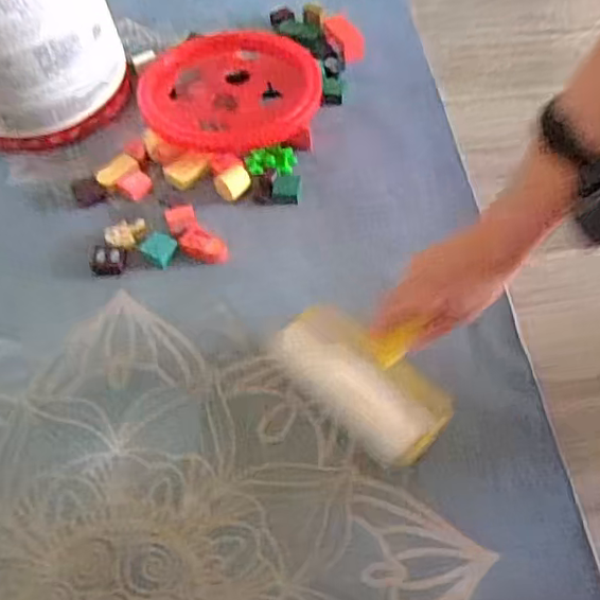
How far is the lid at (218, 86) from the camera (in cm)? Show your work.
Opposite edges: (135, 93), (322, 93)
Physical span ≈ 23.5 cm
Apparent span = 322 − 135 = 187 px
Focal length ≈ 620 px
Distance = focal length × physical span / apparent span = 620 × 23.5 / 187 = 77.9 cm
